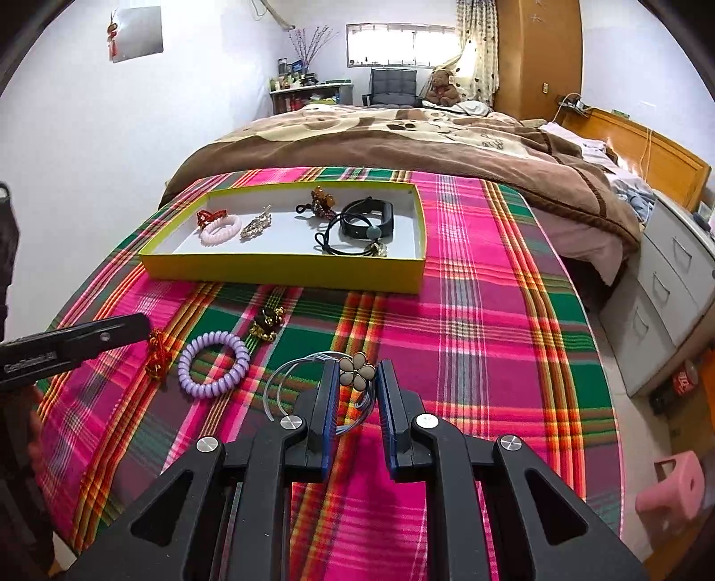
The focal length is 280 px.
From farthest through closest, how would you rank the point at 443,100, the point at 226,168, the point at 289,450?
1. the point at 443,100
2. the point at 226,168
3. the point at 289,450

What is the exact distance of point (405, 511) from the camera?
0.339 ft

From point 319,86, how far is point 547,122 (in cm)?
205.6

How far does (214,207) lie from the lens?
1.083ft

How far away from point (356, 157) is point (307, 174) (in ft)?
1.161

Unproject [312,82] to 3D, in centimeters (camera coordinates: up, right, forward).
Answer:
(217.4, -42.5, 207.9)

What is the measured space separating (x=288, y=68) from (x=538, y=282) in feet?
10.394

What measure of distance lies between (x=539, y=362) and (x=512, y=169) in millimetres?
713

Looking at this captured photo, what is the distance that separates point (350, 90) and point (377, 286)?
2.960 metres

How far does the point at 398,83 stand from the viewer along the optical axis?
2.047 metres

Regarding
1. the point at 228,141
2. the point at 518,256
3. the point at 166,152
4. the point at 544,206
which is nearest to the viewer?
the point at 518,256

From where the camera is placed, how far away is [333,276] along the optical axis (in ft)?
0.672

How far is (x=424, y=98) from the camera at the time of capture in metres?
2.055

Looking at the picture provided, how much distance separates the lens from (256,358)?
0.173m

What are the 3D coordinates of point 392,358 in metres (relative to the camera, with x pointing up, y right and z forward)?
(-0.037, 0.024, 0.170)

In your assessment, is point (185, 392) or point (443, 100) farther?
point (443, 100)

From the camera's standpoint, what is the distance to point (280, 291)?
0.712ft

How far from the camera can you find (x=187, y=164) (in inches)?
29.76

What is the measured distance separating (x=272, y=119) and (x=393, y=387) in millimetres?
1339

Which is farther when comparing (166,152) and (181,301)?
(166,152)

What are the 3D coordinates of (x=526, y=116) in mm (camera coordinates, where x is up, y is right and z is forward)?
(1406, 1311, 1447)

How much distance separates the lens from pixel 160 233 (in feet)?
0.815

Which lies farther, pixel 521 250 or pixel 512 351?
pixel 521 250
